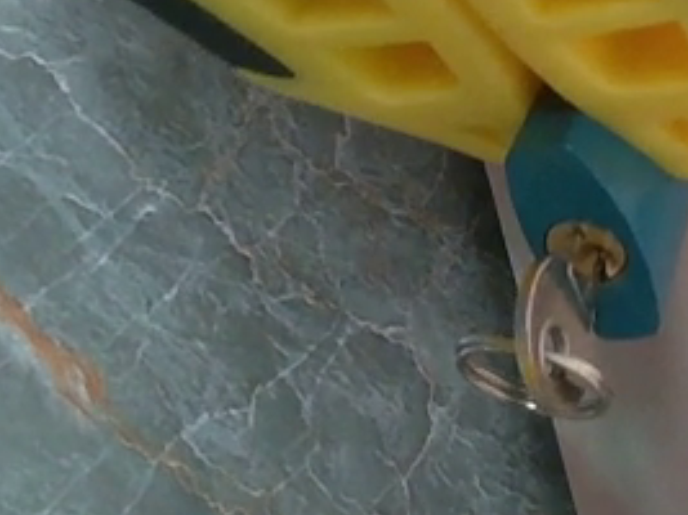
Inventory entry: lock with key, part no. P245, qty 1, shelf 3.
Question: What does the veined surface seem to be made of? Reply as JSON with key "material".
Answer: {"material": "marble or marble-look stone"}

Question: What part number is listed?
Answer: The listed part number is P245.

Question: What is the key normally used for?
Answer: It is used to open or close a lock.

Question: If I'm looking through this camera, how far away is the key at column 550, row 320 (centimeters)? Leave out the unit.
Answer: 9.5

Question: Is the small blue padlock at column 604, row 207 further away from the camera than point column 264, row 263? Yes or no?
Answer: No.

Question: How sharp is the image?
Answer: Slightly soft and blurry

